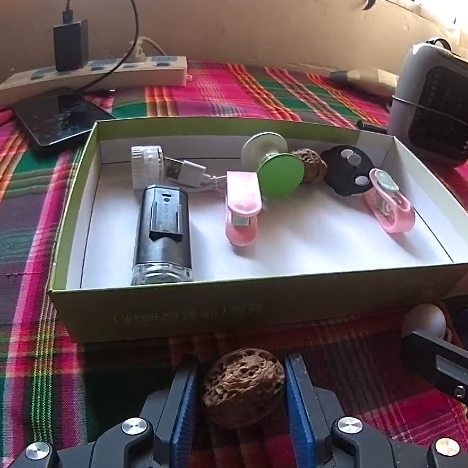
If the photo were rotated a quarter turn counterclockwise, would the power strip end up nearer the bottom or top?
bottom
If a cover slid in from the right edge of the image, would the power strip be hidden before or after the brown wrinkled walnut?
after
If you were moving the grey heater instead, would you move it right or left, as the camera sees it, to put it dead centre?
left
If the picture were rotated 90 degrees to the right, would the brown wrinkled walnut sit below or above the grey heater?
above
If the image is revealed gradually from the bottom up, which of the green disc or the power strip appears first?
the green disc
